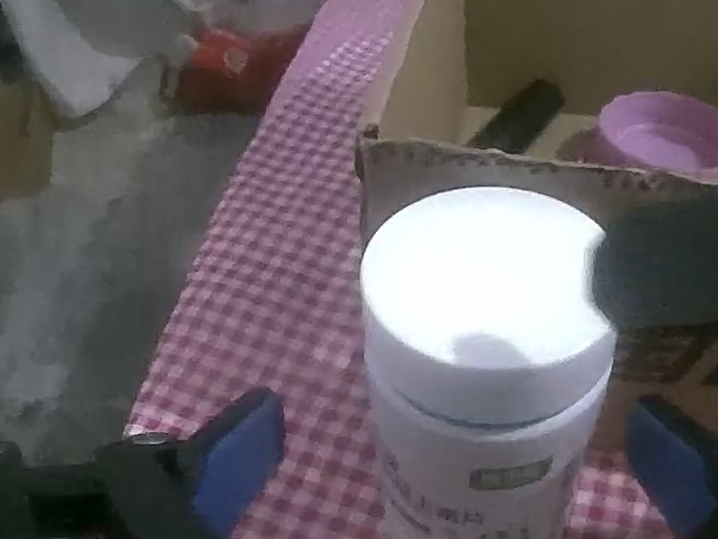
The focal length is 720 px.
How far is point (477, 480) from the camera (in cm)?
13.7
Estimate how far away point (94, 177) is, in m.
1.08
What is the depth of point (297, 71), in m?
0.40
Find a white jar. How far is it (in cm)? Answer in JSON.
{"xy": [487, 332], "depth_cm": 12.3}
